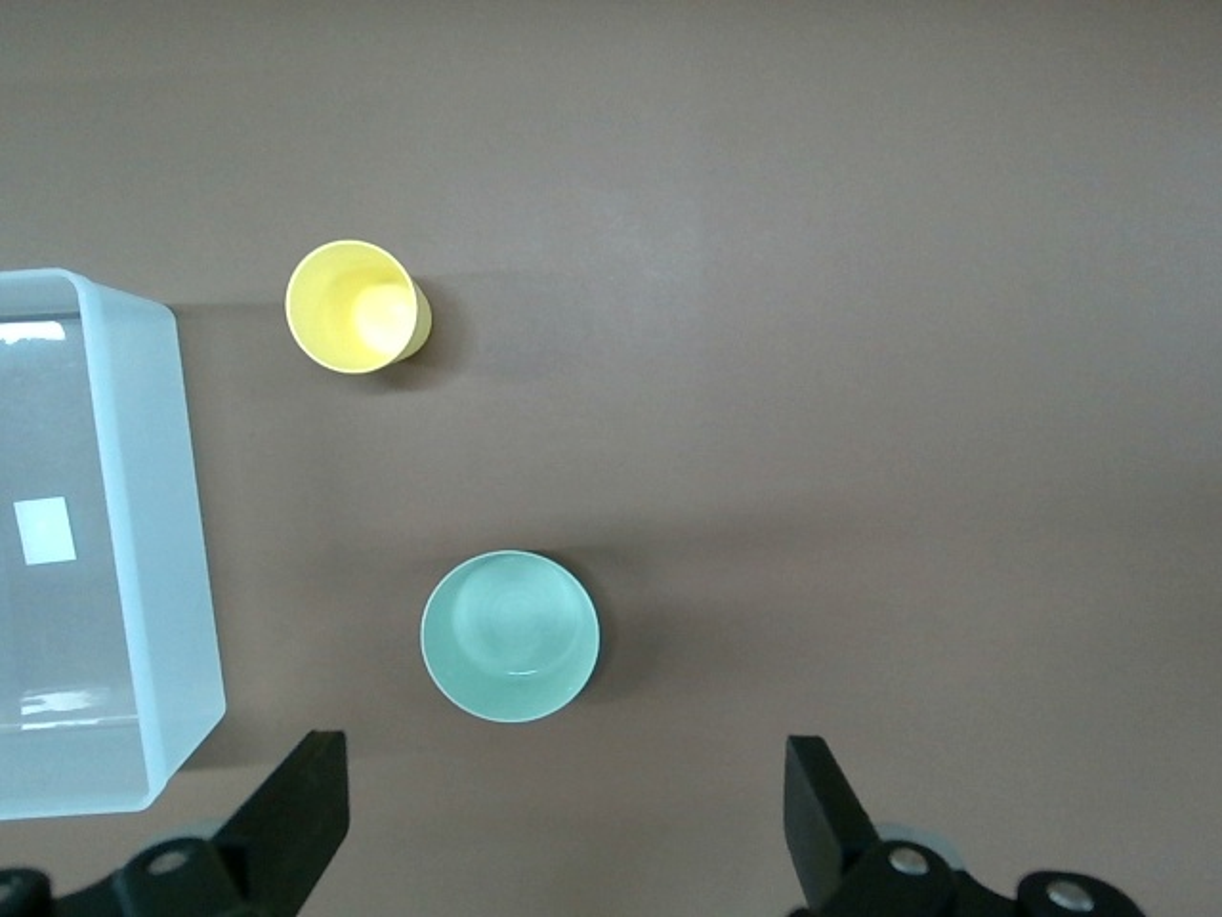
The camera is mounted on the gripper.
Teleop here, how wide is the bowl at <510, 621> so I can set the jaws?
Maybe 12.3 centimetres.
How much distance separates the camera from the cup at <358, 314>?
50.8 centimetres.
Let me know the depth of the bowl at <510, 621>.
Somewhere near 54.6 centimetres.
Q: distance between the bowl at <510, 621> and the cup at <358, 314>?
Somewhere around 24.4 centimetres.
